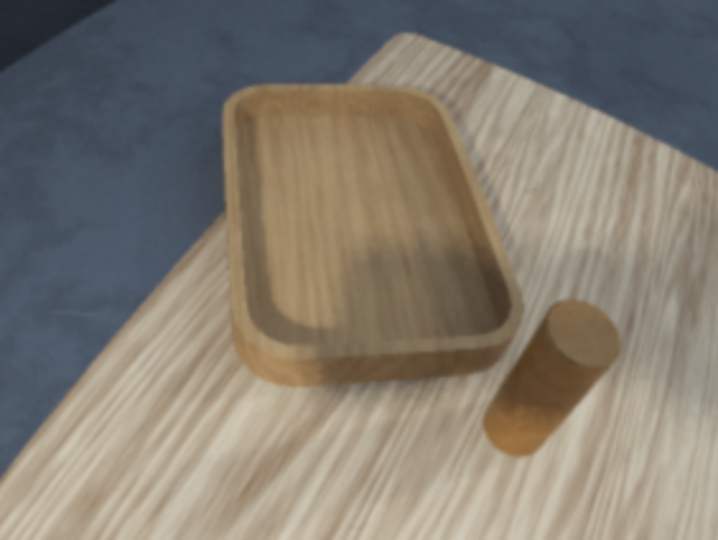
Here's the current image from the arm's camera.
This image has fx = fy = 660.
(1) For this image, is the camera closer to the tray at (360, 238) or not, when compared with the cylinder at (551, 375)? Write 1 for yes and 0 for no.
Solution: 0
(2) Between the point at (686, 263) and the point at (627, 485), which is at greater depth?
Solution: the point at (686, 263)
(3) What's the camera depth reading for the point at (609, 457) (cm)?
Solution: around 25.4 cm
